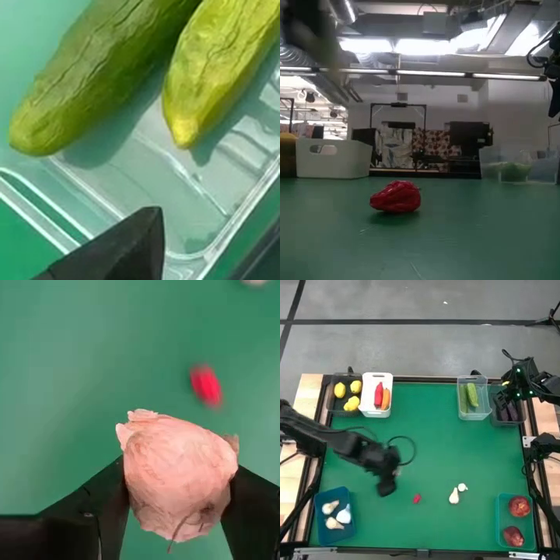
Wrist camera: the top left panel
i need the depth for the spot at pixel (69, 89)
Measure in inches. About 9.5 in from the camera.
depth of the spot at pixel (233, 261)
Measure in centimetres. About 24.8 cm from the camera.
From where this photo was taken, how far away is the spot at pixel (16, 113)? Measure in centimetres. Somewhere near 24.7 cm.
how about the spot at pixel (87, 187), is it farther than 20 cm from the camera yes
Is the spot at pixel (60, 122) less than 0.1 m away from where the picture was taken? no
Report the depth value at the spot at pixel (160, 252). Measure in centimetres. 10.4 cm, roughly.
